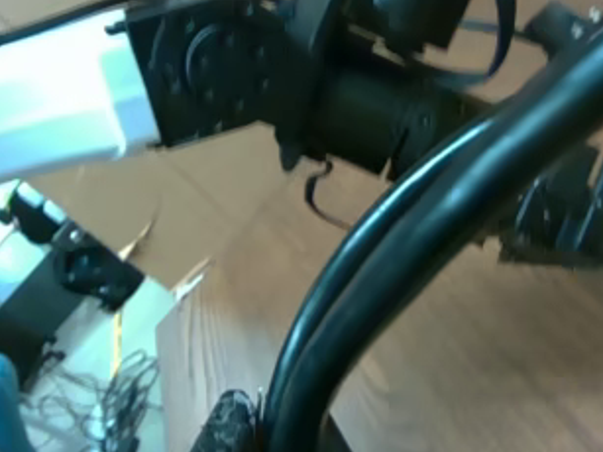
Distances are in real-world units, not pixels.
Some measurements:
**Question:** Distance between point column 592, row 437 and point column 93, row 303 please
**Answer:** approx. 3.348 m

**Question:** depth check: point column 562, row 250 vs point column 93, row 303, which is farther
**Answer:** point column 93, row 303

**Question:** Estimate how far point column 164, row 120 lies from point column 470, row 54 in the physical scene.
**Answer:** approx. 0.612 m

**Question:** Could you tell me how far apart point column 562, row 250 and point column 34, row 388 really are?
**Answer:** approx. 3.395 m

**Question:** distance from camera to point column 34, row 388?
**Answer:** approx. 3.222 m

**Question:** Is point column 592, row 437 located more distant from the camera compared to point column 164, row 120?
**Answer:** yes

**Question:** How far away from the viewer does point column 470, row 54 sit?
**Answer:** approx. 0.787 m

